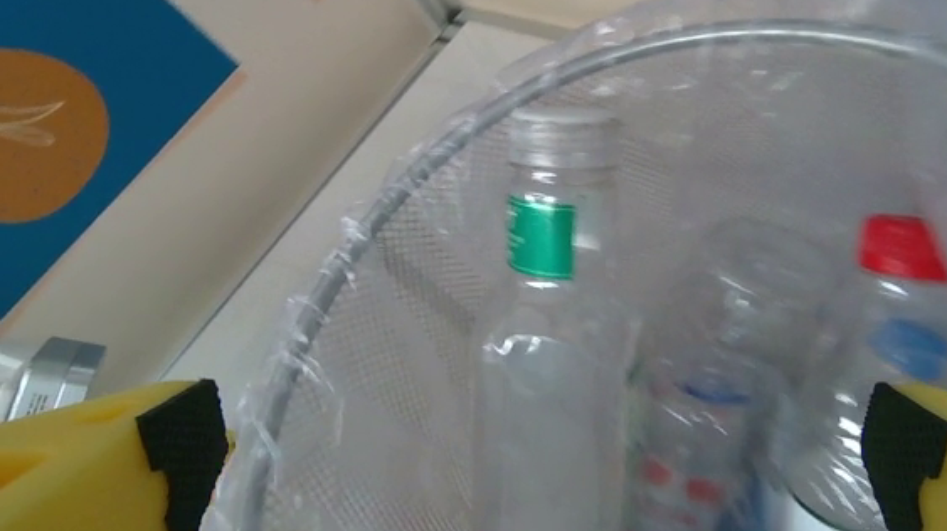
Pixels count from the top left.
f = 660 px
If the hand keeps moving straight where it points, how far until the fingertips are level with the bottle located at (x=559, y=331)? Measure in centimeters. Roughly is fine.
Around 12 centimeters to go.
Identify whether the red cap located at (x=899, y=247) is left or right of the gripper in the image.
My answer: right.
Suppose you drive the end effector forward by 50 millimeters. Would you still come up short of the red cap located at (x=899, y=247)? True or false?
true
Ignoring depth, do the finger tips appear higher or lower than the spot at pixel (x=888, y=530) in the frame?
In the frame, the finger tips appear higher than the spot at pixel (x=888, y=530).
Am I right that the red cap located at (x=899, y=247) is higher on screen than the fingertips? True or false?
True.
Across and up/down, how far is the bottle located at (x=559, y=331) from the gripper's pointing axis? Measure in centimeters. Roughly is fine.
Go 1 centimeter right and 8 centimeters down.
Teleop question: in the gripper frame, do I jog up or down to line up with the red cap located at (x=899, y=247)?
Move the gripper down.
